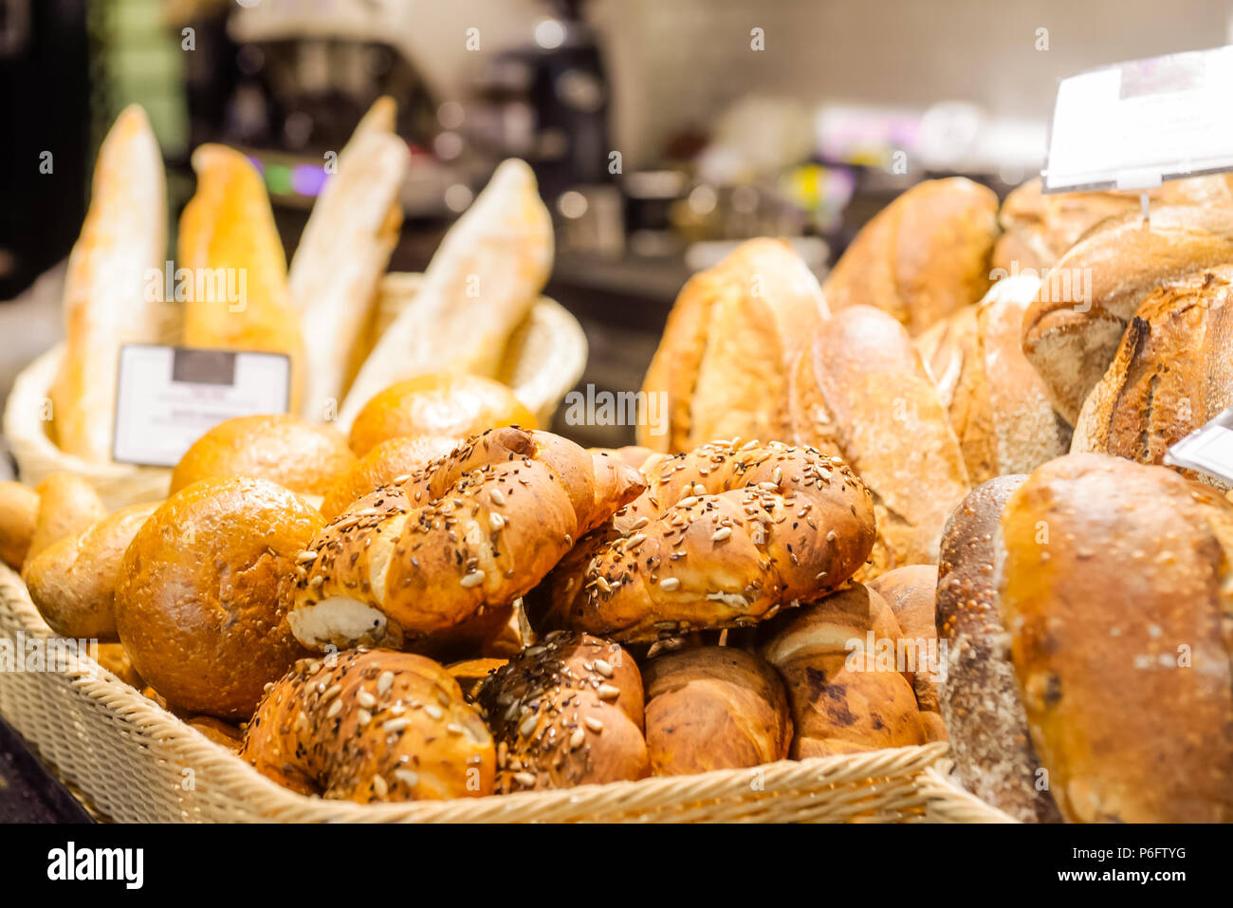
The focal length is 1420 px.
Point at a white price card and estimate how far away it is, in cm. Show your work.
Location: (190, 397)
Opposite edges: (116, 418), (290, 366)
Apparent size = √((290 - 116)² + (418 - 366)²) = 182 px
Physical size ≈ 10.4 cm
Distance = focal length · physical size / apparent size = 1420 · 10.4 / 182 = 81.1 cm
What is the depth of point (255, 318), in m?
0.89
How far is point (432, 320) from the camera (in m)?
0.90
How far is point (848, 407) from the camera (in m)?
0.69
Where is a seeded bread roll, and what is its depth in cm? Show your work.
Location: (452, 539)
Opposite edges: (290, 619), (617, 463)
Apparent size = √((617 - 290)² + (619 - 463)²) = 362 px
Physical size ≈ 14.2 cm
Distance = focal length · physical size / apparent size = 1420 · 14.2 / 362 = 55.7 cm
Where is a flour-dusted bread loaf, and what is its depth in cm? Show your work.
Location: (112, 286)
Opposite edges: (81, 455), (142, 110)
Apparent size = √((142 - 81)² + (455 - 110)²) = 350 px
Physical size ≈ 22.8 cm
Distance = focal length · physical size / apparent size = 1420 · 22.8 / 350 = 92.5 cm
